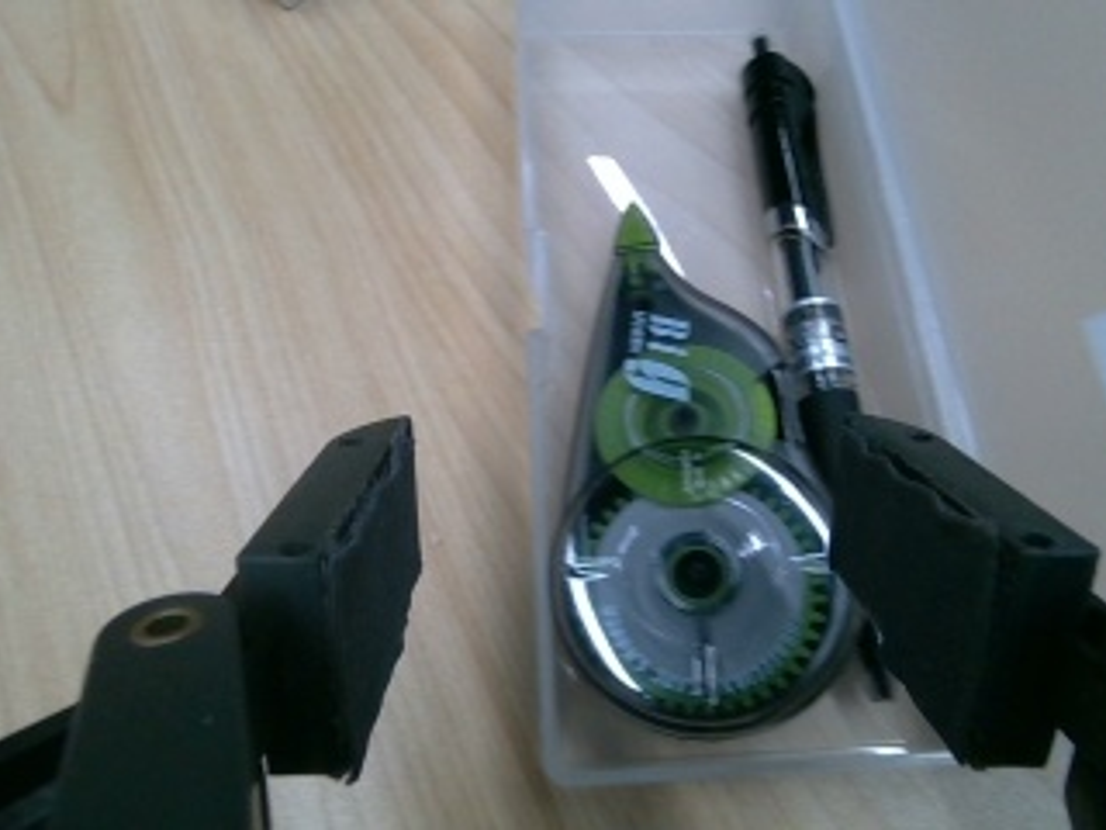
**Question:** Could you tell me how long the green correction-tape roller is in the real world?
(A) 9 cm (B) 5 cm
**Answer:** (A) 9 cm

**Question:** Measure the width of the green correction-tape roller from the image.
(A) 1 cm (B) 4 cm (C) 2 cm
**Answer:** (B) 4 cm

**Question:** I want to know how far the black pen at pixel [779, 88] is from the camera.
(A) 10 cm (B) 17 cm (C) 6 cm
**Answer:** (B) 17 cm

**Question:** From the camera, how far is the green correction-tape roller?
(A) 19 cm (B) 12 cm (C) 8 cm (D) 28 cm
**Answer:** (B) 12 cm

